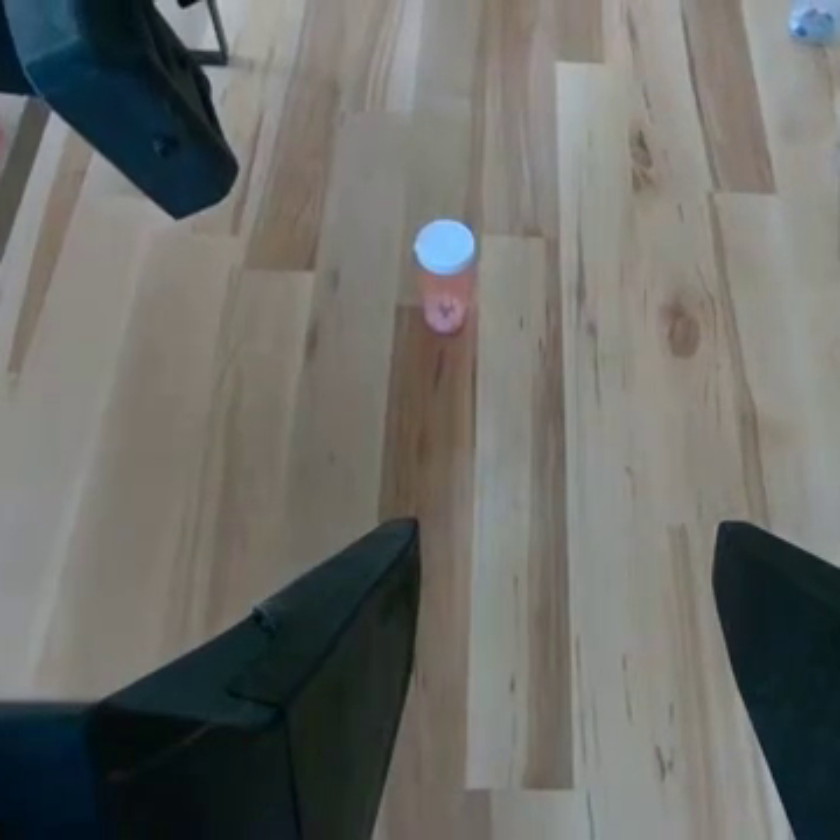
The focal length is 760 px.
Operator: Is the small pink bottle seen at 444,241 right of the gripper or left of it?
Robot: Left
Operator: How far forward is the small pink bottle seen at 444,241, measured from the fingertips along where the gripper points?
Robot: 25.3 cm
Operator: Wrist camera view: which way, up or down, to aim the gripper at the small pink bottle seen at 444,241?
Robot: Up
